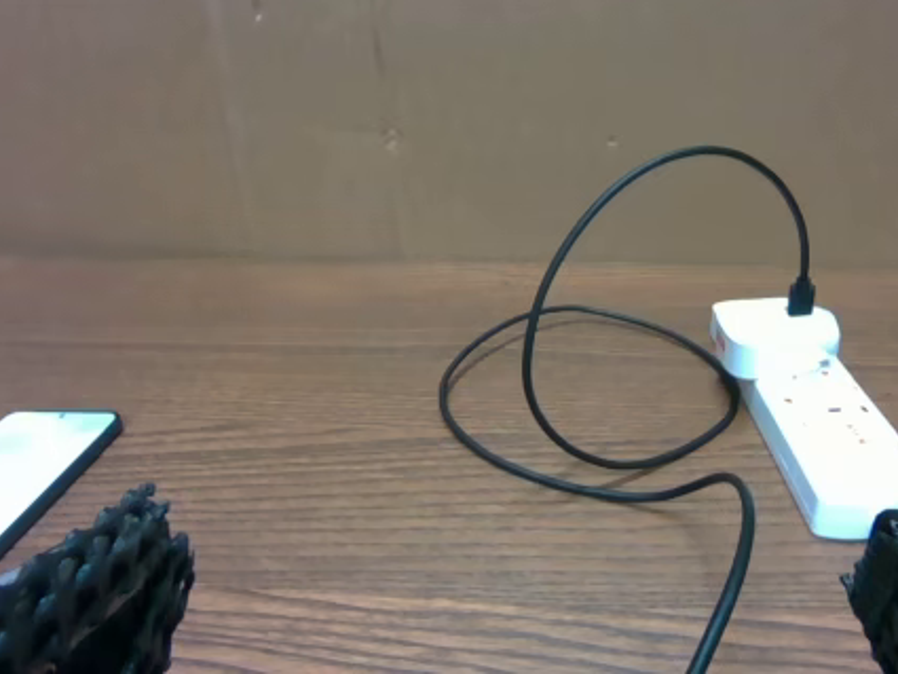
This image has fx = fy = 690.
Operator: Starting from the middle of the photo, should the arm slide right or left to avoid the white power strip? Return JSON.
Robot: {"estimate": "left"}
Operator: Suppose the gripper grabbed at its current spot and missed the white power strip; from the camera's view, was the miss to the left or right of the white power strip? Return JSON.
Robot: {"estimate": "left"}
